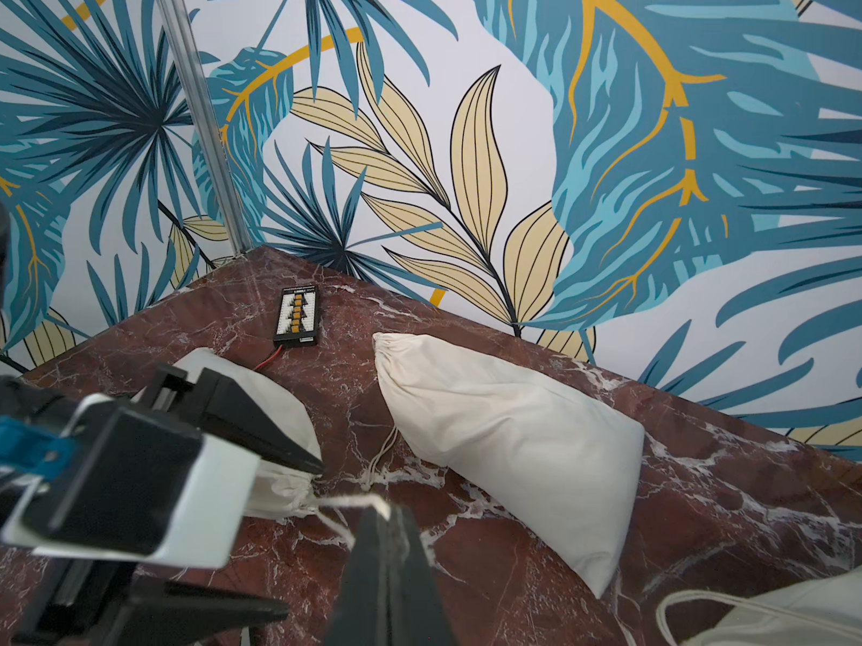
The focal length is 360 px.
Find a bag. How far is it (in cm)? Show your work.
Location: (485, 418)
Opposite edges: (473, 482), (554, 380)
Size in pixels = √((554 − 473)² + (482 − 380)²) = 130 px
Physical size ≈ 12.8 cm
Depth = focal length × physical size ÷ size in pixels = 360 × 12.8 ÷ 130 = 35.4 cm
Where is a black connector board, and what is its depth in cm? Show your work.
Location: (298, 306)
Opposite edges: (279, 315), (319, 316)
Size in pixels = √((319 − 279)² + (316 − 315)²) = 40 px
Physical size ≈ 7.0 cm
Depth = focal length × physical size ÷ size in pixels = 360 × 7.0 ÷ 40 = 63.0 cm
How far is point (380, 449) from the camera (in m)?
0.436
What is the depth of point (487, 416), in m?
0.352
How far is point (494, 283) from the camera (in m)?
0.570
